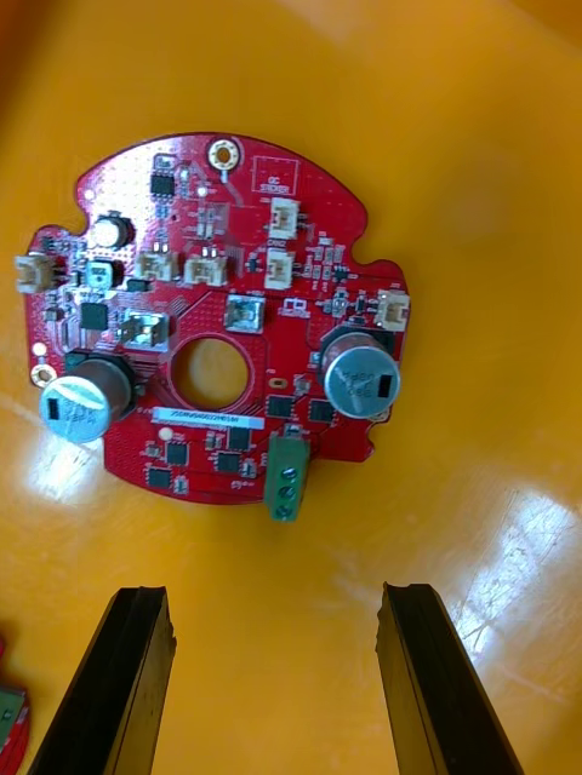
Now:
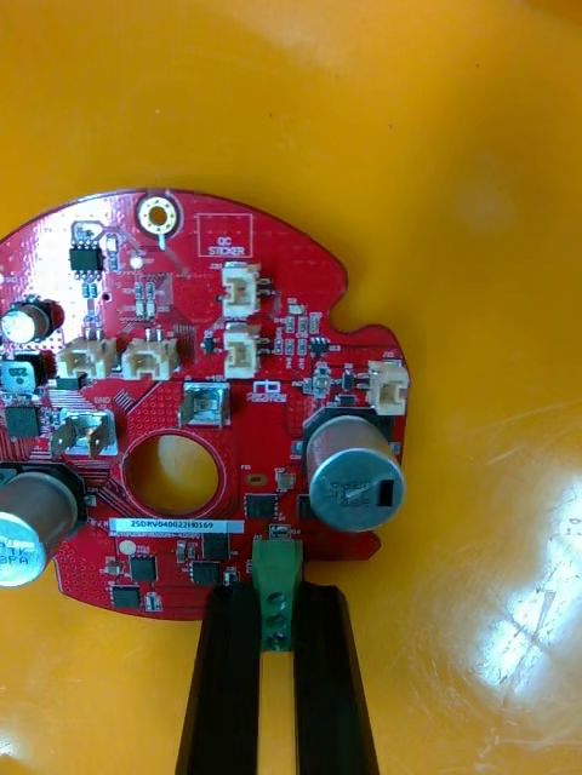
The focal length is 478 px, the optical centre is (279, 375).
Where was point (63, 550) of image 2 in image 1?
[112, 432]
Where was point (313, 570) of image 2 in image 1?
[316, 468]
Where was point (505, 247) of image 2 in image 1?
[493, 208]
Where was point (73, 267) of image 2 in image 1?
[151, 190]
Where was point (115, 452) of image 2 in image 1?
[165, 349]
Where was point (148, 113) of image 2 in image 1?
[218, 71]
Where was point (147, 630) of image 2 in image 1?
[174, 510]
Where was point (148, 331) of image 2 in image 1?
[205, 248]
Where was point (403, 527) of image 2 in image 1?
[394, 432]
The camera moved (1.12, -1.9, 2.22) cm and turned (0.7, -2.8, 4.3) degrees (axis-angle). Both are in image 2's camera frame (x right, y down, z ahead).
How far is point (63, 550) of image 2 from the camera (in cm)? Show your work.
Match in image 1: (112, 432)
Lens distortion: small
With the camera's turn undone = (112, 432) rotated by (-0.7, 2.8, -4.3) degrees = (142, 448)
Disparity in y = 448 − 550 = -102 px
Pixels from centre = 448 − 375 = 73 px
Depth = (focal length × move down − pixels from centre × move ahead) / disparity = (478 × (-1.9) − 73 × 2.22) / (-102) = (-908.2 − 162.06) / (-102) = -1070.26 / (-102) = 10.5 cm
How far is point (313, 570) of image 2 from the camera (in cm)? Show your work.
Match in image 1: (316, 468)
Lens distortion: small
With the camera's turn undone = (316, 468) rotated by (-0.7, 2.8, -4.3) degrees = (347, 471)
Disparity in y = 471 − 570 = -99 px
Pixels from centre = 471 − 375 = 96 px
Depth = (focal length × move down − pixels from centre × move ahead) / disparity = (478 × (-1.9) − 96 × 2.22) / (-99) = (-908.2 − 213.12) / (-99) = -1121.32 / (-99) = 11.3 cm
